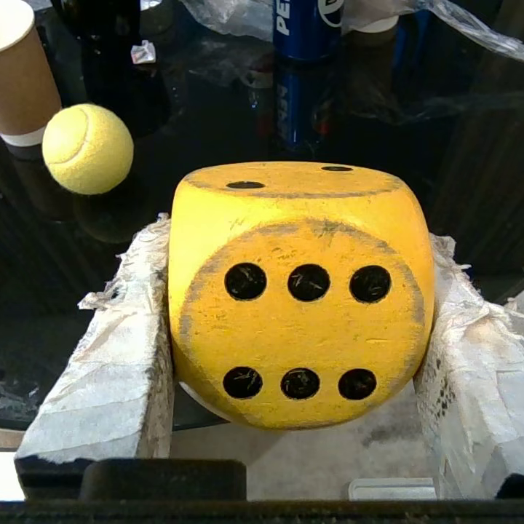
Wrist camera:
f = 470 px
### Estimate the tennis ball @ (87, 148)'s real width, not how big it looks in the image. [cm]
~6 cm

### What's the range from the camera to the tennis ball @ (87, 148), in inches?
~13 in

